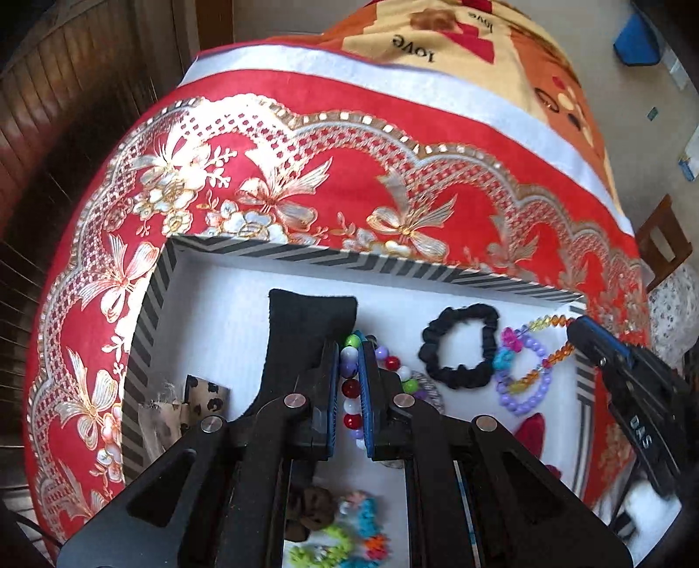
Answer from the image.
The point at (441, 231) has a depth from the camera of 208 millimeters.
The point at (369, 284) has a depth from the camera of 176 millimeters.
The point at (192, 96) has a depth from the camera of 188 millimeters.
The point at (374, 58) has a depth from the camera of 202 millimeters.
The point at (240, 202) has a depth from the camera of 188 millimeters.
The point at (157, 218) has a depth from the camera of 173 millimeters.
